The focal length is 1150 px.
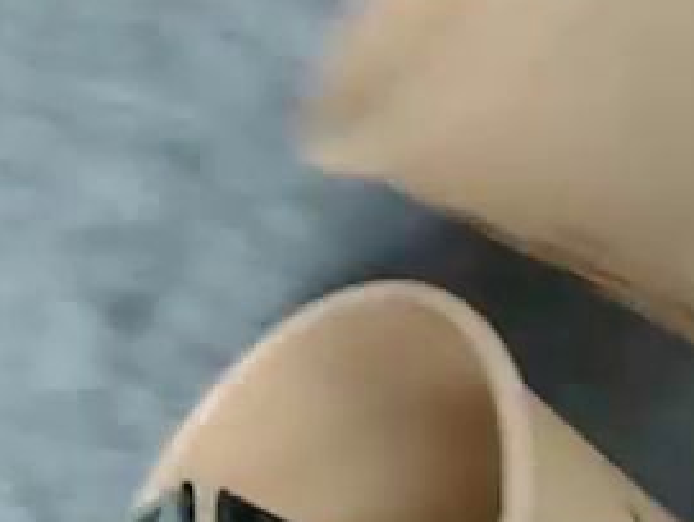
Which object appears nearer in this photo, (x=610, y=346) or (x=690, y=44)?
(x=690, y=44)

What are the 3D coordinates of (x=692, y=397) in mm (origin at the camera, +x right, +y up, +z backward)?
(57, -23, -192)

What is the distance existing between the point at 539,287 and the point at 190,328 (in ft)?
0.186

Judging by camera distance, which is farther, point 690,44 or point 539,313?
point 539,313

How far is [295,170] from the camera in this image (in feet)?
0.602

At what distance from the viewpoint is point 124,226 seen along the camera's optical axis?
0.596 ft

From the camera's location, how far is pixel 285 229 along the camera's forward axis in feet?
0.604

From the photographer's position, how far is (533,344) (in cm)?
18.9

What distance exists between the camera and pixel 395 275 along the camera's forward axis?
0.186 metres

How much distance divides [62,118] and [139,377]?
1.64 inches

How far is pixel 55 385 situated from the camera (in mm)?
183

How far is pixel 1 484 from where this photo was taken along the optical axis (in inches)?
7.19

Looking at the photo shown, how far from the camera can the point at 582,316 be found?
19.0 centimetres

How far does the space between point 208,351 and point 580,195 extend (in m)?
0.076

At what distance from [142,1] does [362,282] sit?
0.179 feet

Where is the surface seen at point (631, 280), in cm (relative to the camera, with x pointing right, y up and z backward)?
(3.5, -0.2, -14.3)

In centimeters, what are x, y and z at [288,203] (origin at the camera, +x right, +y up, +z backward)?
(-0.9, 0.9, -18.4)

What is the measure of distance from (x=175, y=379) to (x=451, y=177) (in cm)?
7.1

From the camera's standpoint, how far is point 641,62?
11.9 centimetres

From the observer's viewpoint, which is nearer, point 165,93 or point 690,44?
point 690,44

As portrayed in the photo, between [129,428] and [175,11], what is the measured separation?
0.214 feet
